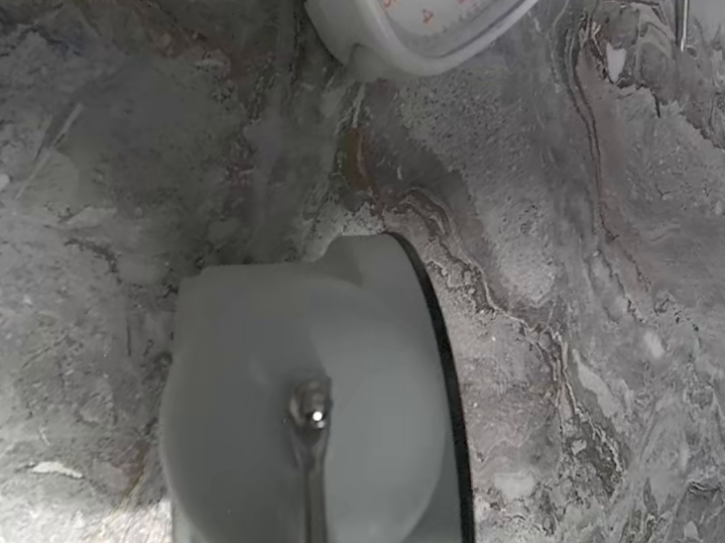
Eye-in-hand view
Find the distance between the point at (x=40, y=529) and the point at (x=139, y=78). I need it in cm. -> ~12.6cm.
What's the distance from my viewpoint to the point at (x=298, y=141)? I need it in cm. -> ~23.3cm.
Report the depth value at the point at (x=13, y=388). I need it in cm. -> ~17.7cm.
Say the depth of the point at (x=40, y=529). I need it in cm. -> ~18.7cm.
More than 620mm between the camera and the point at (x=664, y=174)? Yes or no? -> No.
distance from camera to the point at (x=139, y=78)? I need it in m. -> ~0.192m.
